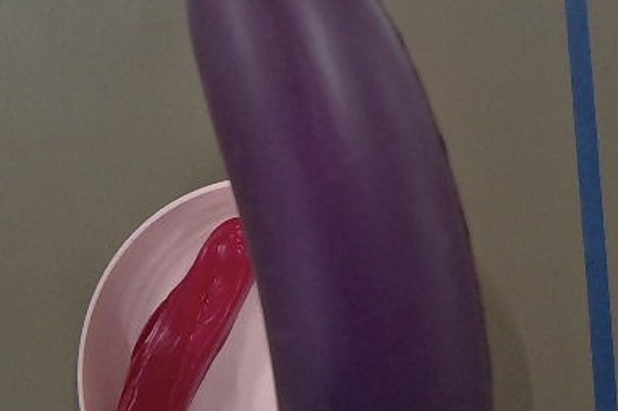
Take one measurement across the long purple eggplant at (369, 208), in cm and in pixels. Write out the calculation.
Actual span ~ 3.0 cm
Edge pixels: (246, 230), (457, 193)
Apparent span = sqrt((457 - 246)**2 + (230 - 193)**2) = 214 px
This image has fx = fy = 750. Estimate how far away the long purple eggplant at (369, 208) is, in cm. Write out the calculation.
Depth = focal length * actual span / apparent span = 750 * 3.0 / 214 = 10.5 cm
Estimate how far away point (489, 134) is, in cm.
37.7
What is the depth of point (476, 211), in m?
0.376
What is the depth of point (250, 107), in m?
0.101
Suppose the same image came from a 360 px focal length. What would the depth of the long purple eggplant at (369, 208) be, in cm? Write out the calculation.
Depth = focal length * actual span / apparent span = 360 * 3.0 / 214 = 5.0 cm
